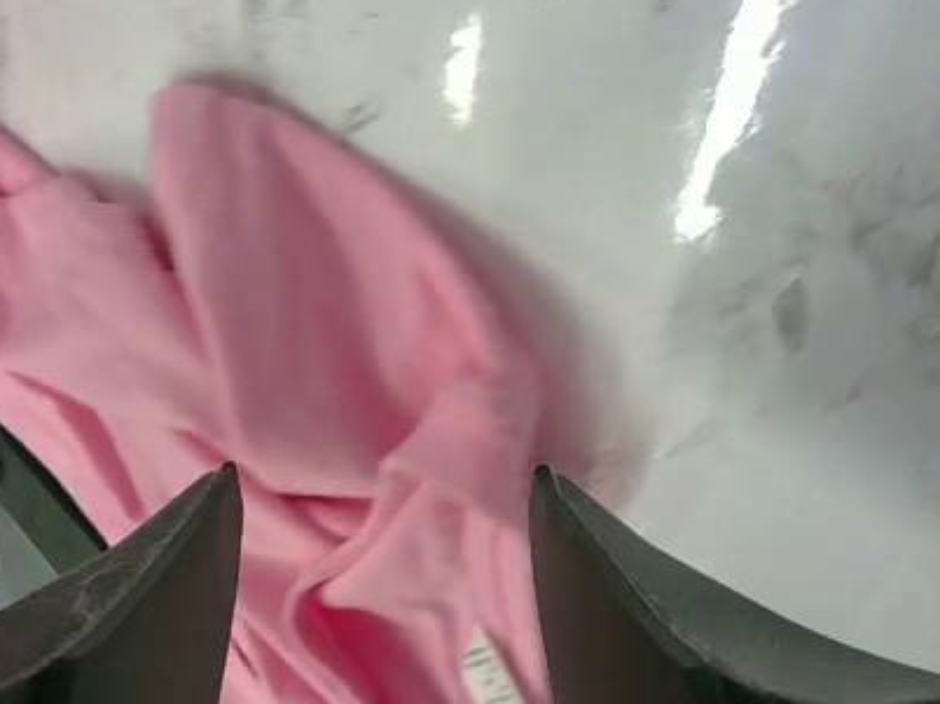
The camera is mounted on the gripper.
(1) If the robot shifts sideways to the camera's left, does it go away from or toward the pink cloth at x=281, y=326?
Solution: toward
(2) To blur out the part of the pink cloth at x=281, y=326 for privacy, which half of the image should I blur, right or left?
Solution: left
